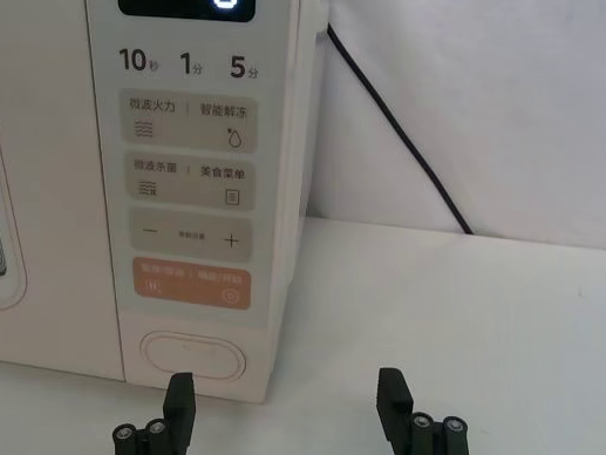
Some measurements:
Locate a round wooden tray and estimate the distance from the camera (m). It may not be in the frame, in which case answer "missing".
missing
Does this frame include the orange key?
yes
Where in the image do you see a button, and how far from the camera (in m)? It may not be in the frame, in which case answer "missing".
(x=192, y=357), 0.241 m
